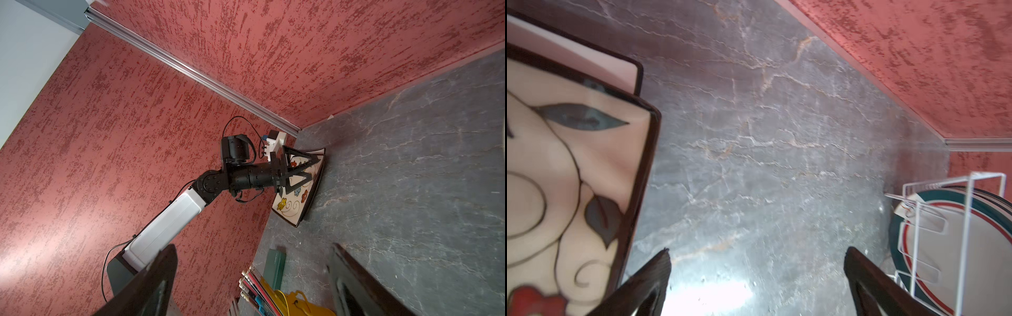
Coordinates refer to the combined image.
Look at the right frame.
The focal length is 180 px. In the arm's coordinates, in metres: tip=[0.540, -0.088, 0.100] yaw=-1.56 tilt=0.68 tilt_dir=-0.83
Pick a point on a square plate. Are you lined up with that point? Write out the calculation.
Square plate: pixel (562, 178)
Where the gripper would land if it went straight down: (707, 212)
Gap right in the image ≈ -0.090 m
Gap up in the image ≈ 0.040 m
Image right, in the arm's axes = (cos(yaw), sin(yaw)) = (cos(-1.56), sin(-1.56)) = (0.011, -1.000)
Image up, in the arm's axes = (-sin(yaw), cos(yaw)) = (1.000, 0.011)
Move = gap right * image right + gap up * image up = -0.090 * (0.011, -1.000) + 0.040 * (1.000, 0.011) = (0.039, 0.090) m
Target = tip + move = (0.540, -0.088) + (0.039, 0.090) = (0.579, 0.002) m
Length of the move = sqrt(0.039^2 + 0.090^2) = 0.098 m
Lined up (within 0.02 m)? 0.098 >= 0.02, so no
